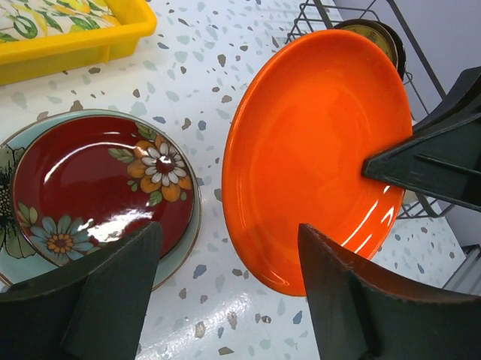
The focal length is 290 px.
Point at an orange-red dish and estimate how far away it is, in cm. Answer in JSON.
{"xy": [326, 105], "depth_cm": 17.4}
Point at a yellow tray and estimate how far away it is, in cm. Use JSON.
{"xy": [25, 59], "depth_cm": 26.0}
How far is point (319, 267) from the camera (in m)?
0.110
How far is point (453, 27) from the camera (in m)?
0.584
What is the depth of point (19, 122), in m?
0.288
